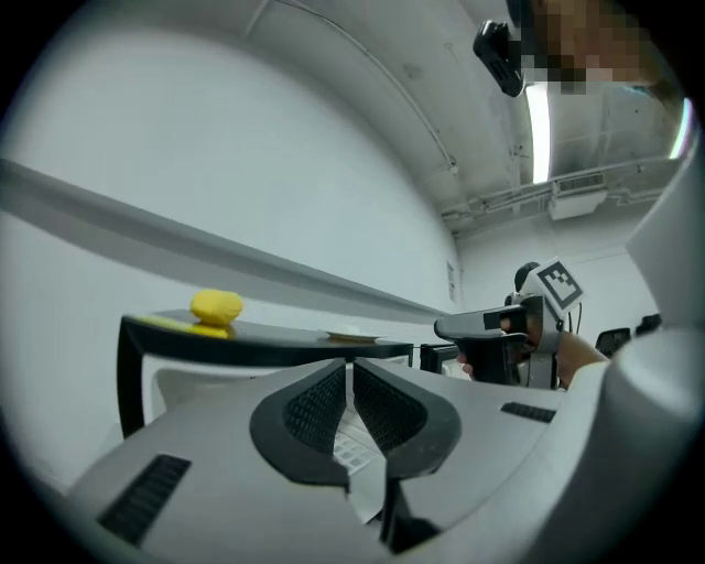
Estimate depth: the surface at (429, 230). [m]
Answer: 1.787 metres, roughly.
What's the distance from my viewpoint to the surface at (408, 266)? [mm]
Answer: About 1238 millimetres from the camera.
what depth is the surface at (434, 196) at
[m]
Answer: I'd estimate 2.157 metres.
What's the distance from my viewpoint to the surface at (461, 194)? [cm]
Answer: About 202.9 centimetres.
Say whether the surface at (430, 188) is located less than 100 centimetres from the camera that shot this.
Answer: No
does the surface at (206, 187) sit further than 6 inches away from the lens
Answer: Yes
